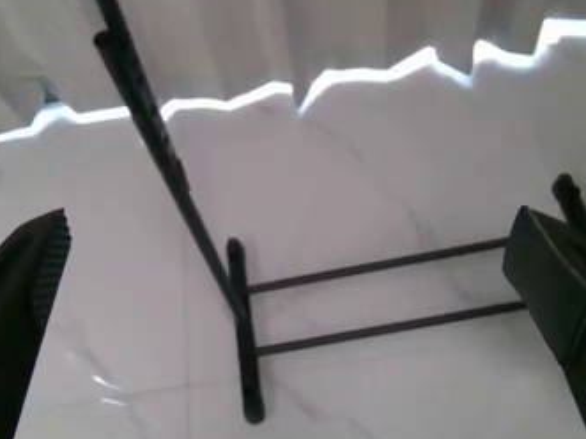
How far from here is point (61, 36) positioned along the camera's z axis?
4.207 ft

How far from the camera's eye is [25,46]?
1.286 meters

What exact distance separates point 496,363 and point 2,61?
1.259 meters

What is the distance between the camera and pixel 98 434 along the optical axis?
106.4 centimetres

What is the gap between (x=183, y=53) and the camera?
137.6cm

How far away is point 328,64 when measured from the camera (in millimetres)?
1459

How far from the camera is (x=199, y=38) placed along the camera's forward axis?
4.404ft

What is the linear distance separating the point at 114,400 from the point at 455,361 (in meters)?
0.661

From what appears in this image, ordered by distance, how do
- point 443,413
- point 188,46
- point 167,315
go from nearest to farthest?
point 443,413
point 167,315
point 188,46

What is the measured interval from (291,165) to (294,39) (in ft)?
0.958

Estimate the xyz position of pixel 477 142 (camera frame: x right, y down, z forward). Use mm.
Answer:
(417, -175, 1372)

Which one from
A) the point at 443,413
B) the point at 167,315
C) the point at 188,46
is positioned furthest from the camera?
the point at 188,46

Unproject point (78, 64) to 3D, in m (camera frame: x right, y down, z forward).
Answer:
(-0.513, -0.370, 1.349)

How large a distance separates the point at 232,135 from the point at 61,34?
45.9 centimetres

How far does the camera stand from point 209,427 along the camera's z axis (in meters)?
1.061

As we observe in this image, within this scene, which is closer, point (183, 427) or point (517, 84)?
point (183, 427)

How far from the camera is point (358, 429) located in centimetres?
104.4

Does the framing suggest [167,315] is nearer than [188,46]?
Yes

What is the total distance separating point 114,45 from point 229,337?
743 mm

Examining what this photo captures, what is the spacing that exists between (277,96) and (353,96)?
0.627 ft

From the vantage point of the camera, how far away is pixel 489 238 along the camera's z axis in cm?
123.6

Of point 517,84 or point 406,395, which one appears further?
point 517,84

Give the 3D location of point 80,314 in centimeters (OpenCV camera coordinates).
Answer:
(-46.3, 20.6, 120.9)
